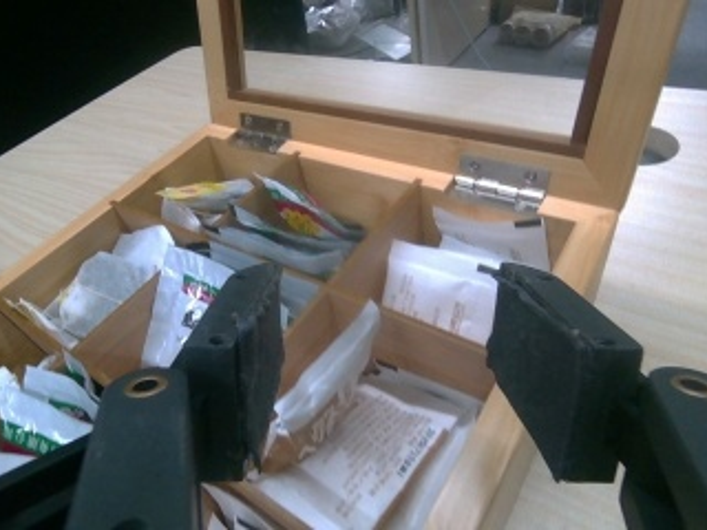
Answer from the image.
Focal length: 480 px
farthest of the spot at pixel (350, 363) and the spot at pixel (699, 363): the spot at pixel (699, 363)
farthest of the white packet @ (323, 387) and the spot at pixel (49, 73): the spot at pixel (49, 73)
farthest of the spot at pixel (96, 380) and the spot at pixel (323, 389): the spot at pixel (96, 380)
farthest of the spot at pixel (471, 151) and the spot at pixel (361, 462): the spot at pixel (471, 151)
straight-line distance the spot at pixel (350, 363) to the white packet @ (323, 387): 0.5 inches
